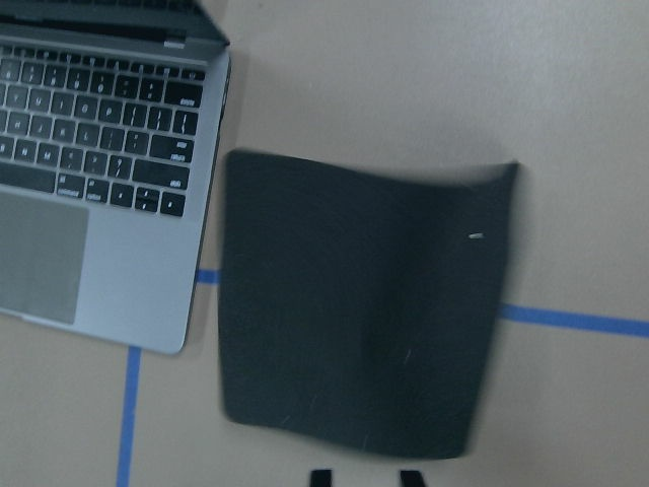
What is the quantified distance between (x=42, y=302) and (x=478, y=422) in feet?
1.040

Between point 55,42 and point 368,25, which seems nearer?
point 368,25

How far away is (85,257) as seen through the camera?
0.336 m

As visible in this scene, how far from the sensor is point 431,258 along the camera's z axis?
11.82 inches

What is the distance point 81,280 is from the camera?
33.7cm

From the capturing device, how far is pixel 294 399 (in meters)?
0.316

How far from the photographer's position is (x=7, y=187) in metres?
0.344

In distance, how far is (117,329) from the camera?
13.13 inches

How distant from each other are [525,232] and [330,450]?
192 millimetres

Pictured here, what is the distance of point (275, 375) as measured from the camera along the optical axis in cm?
31.8

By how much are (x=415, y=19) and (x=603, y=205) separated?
0.165 m

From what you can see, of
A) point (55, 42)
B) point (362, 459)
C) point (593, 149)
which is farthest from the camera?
point (55, 42)

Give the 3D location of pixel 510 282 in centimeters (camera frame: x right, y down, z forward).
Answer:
(11.7, 2.6, 29.4)

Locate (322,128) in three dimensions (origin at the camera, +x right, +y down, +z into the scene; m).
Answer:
(-0.001, -0.075, 0.310)

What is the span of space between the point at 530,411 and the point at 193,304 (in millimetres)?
233

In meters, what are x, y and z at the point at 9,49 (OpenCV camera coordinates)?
(-0.231, -0.141, 0.341)

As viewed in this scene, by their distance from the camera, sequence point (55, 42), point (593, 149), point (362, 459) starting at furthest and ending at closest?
1. point (55, 42)
2. point (362, 459)
3. point (593, 149)

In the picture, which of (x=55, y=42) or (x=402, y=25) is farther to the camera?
(x=55, y=42)

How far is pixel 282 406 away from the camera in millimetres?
318

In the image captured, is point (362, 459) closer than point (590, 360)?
No

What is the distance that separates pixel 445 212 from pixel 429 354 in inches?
3.62

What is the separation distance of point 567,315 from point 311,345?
0.162 m

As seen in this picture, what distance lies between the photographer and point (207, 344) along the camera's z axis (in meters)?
0.326
